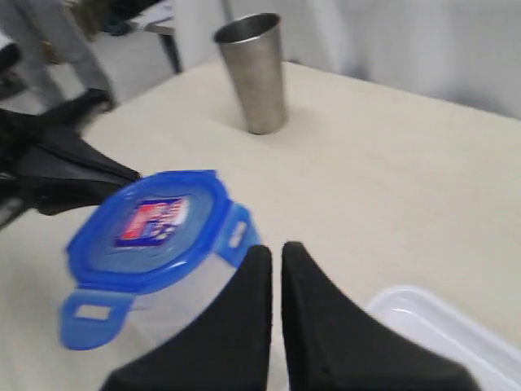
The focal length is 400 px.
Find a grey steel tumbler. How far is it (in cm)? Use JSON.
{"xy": [248, 42], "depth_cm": 47.9}
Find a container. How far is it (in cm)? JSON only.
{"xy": [164, 244], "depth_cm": 20.1}
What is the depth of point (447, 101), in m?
0.548
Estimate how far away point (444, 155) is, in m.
0.458
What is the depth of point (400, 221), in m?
0.403
